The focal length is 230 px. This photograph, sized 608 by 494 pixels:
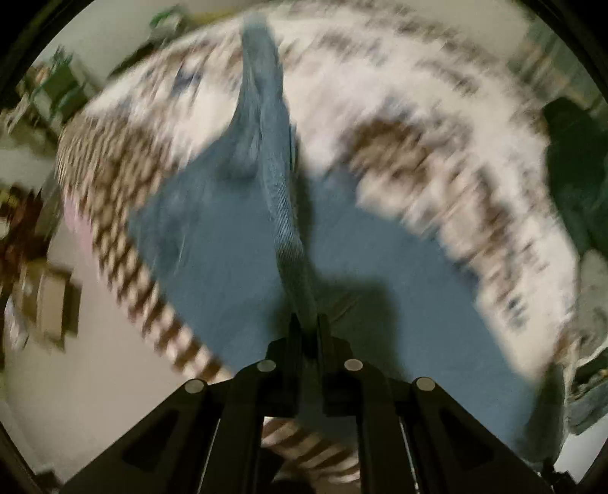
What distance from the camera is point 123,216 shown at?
273 mm

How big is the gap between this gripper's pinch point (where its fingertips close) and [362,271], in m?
0.152

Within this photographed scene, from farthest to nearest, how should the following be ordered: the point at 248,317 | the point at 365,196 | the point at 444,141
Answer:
the point at 444,141, the point at 365,196, the point at 248,317

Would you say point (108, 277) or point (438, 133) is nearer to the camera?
point (108, 277)

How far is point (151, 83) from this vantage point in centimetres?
34.5

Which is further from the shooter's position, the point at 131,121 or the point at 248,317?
the point at 131,121

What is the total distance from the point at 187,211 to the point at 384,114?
1.183 ft

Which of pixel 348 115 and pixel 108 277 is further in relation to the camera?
pixel 348 115

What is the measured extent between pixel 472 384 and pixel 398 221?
0.258m

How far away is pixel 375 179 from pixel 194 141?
276 millimetres

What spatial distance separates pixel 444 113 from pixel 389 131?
0.205 meters

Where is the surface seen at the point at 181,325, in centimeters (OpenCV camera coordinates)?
(-16.0, 8.7, 25.8)

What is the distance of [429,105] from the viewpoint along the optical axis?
0.379 m

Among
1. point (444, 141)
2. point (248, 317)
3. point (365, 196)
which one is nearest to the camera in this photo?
point (248, 317)

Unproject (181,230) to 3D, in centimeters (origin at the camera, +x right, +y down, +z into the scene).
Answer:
(-16.4, -3.4, 27.3)

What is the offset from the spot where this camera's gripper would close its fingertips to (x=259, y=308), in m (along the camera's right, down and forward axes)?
(-0.052, 0.023, 0.122)

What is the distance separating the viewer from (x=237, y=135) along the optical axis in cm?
29.0

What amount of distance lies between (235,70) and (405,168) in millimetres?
387

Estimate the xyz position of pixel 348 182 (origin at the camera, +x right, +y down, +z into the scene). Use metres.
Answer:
(0.056, -0.100, 0.303)

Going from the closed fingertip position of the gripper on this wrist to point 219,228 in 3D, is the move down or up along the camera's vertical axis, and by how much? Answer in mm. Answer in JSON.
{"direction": "up", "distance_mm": 69}

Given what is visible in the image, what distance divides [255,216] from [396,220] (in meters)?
0.180

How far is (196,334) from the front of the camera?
0.253 metres

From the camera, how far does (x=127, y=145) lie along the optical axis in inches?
11.54

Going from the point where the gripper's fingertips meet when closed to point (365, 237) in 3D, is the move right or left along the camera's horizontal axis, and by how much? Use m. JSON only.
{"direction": "right", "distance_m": 0.072}

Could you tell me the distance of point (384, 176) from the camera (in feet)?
1.017

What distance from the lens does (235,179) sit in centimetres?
28.4

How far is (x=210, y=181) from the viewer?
284 millimetres
